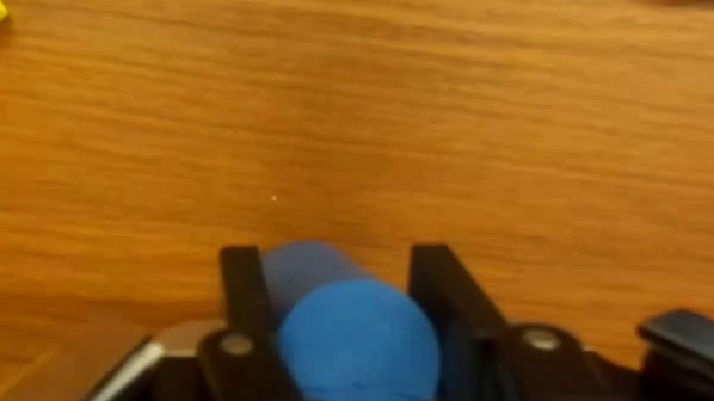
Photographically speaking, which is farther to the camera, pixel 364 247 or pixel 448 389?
pixel 364 247

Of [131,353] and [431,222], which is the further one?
[431,222]

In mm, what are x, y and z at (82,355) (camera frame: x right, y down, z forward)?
(-38, 22, 117)

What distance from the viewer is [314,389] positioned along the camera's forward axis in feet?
0.393

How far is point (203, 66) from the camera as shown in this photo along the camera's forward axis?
217 millimetres

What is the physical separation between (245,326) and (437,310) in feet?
0.113

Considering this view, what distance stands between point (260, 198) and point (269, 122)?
0.063 feet

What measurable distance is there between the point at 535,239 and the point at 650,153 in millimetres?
34

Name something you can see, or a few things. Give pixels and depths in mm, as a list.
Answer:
- blue cylindrical block (362, 358): 141 mm

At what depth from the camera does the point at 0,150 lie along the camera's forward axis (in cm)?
21.3

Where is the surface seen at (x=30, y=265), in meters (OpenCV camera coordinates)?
(-0.084, 0.017, 0.216)

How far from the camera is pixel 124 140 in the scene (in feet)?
0.708

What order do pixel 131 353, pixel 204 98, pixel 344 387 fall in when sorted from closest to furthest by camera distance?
1. pixel 131 353
2. pixel 344 387
3. pixel 204 98

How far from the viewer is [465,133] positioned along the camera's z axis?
8.82 inches

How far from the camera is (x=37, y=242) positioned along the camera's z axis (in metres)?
0.215

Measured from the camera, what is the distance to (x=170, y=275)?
220 millimetres

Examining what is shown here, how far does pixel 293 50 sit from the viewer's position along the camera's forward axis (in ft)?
0.717
